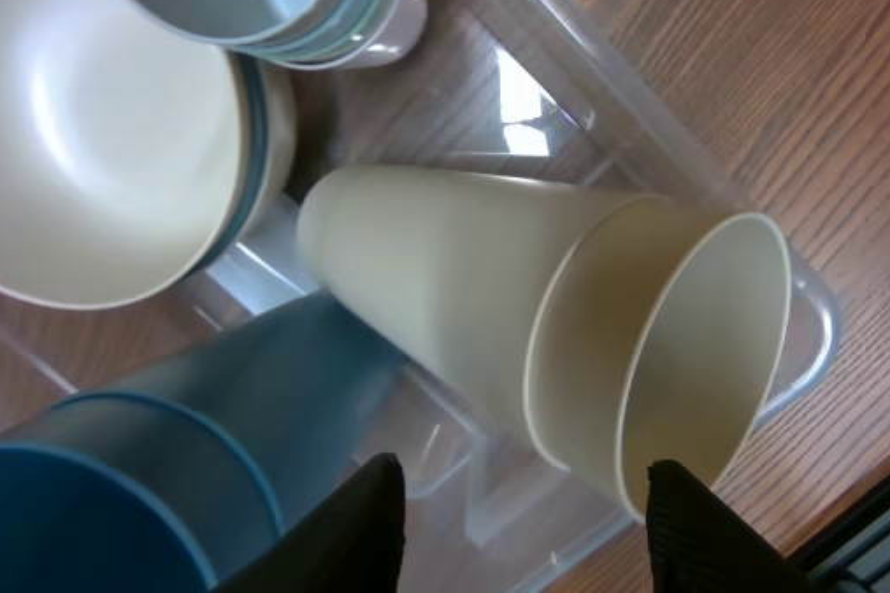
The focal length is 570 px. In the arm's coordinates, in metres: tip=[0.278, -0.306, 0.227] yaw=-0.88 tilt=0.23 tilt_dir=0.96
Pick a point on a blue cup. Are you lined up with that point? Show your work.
Blue cup: at (160, 471)
Spot straight below the gripper: (538, 376)
Offset right in the image: about -0.094 m
Offset up in the image: about -0.026 m
Image right, in the arm's axes = (cos(yaw), sin(yaw)) = (cos(-0.88), sin(-0.88)) = (0.637, -0.771)
Image up, in the arm's axes = (-sin(yaw), cos(yaw)) = (0.771, 0.637)
Move = offset right * image right + offset up * image up = -0.094 * (0.637, -0.771) + (-0.026) * (0.771, 0.637) = (-0.080, 0.056) m
Goal = tip + move = (0.278, -0.306) + (-0.080, 0.056) = (0.198, -0.250) m
Length of the move = sqrt((-0.080)^2 + 0.056^2) = 0.098 m
Lined up (within 0.02 m)? 0.098 >= 0.02, so no
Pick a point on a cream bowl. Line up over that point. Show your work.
Cream bowl: at (88, 120)
Spot straight below the gripper: (538, 376)
Offset right in the image: about -0.239 m
Offset up in the image: about 0.066 m
Image right, in the arm's axes = (cos(yaw), sin(yaw)) = (cos(-0.88), sin(-0.88)) = (0.637, -0.771)
Image up, in the arm's axes = (-sin(yaw), cos(yaw)) = (0.771, 0.637)
Move = offset right * image right + offset up * image up = -0.239 * (0.637, -0.771) + 0.066 * (0.771, 0.637) = (-0.101, 0.226) m
Goal = tip + move = (0.278, -0.306) + (-0.101, 0.226) = (0.177, -0.080) m
Length of the move = sqrt((-0.101)^2 + 0.226^2) = 0.248 m
Lined up already (within 0.02 m)? 0.248 >= 0.02, so no
